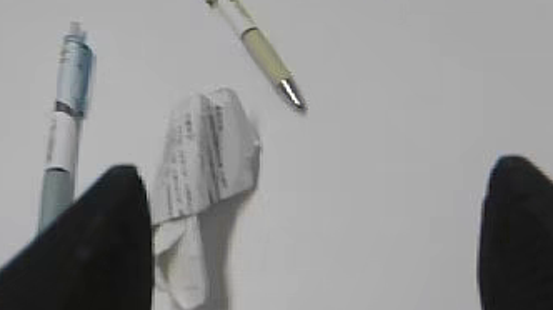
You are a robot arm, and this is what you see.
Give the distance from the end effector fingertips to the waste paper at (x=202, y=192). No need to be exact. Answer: 0.24 m.
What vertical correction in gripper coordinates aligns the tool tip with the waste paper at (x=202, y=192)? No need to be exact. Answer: Down by 0.13 m.
